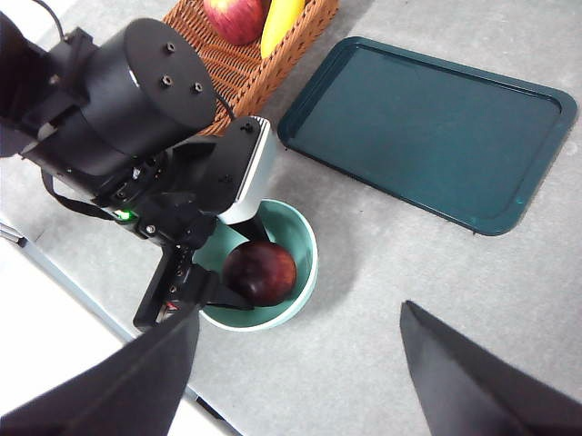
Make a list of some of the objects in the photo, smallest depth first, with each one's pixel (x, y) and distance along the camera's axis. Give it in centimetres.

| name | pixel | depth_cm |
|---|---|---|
| red apple | [265, 273] | 33.2 |
| mint green bowl | [286, 227] | 37.6 |
| dark green tray | [471, 148] | 39.4 |
| brown wicker basket | [240, 74] | 52.1 |

